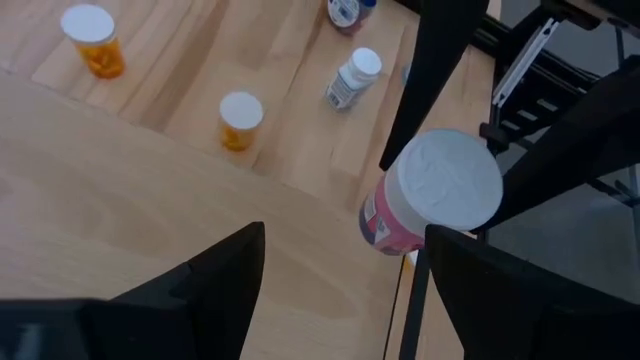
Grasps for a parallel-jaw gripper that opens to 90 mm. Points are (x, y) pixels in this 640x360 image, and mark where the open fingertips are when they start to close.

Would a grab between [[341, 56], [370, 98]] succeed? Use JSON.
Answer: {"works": true}

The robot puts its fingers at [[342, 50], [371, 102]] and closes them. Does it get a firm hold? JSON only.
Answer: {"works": true}

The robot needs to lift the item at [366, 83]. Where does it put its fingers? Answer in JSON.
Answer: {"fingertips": [[335, 61], [376, 92]]}

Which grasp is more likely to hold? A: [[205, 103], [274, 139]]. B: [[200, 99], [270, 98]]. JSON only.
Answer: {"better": "A", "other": "slips"}

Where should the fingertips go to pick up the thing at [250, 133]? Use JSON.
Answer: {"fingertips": [[209, 116], [267, 130]]}

